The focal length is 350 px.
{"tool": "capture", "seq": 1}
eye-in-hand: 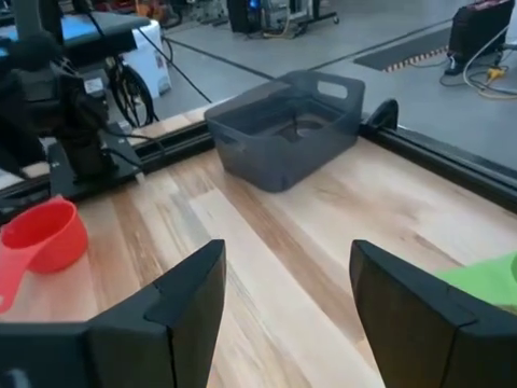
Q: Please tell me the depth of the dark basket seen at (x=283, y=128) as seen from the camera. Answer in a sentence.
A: I'd say 59.0 cm.
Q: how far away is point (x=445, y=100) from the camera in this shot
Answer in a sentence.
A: That's 272.1 cm.
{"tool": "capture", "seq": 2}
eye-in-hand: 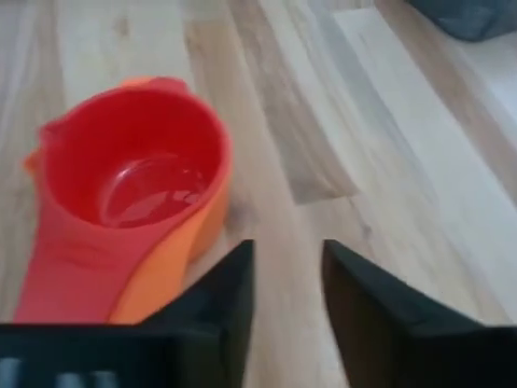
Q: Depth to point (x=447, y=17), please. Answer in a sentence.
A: It's roughly 29.8 cm from the lens.
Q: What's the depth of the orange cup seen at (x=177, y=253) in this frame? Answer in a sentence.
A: That's 13.0 cm.
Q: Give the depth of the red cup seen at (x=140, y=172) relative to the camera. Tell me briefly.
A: Depth: 20.0 cm.
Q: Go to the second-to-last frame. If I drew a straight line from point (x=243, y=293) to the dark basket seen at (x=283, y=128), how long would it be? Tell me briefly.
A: approx 33.6 cm
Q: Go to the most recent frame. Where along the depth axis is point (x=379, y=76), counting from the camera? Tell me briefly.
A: Approximately 26.8 cm.
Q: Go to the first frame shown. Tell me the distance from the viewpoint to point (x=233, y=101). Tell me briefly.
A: Roughly 52.3 cm from the viewpoint.
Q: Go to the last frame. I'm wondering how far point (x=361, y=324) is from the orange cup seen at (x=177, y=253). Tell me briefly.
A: 7.7 cm
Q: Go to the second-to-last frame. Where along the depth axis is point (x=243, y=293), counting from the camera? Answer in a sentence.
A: Its depth is about 32.9 cm.
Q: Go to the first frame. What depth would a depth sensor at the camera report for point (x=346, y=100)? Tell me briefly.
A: Somewhere near 51.3 cm.
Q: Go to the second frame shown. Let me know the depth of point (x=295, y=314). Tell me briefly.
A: Approximately 17.4 cm.
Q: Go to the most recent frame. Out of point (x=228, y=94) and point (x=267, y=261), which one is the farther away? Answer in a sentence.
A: That would be point (x=228, y=94).
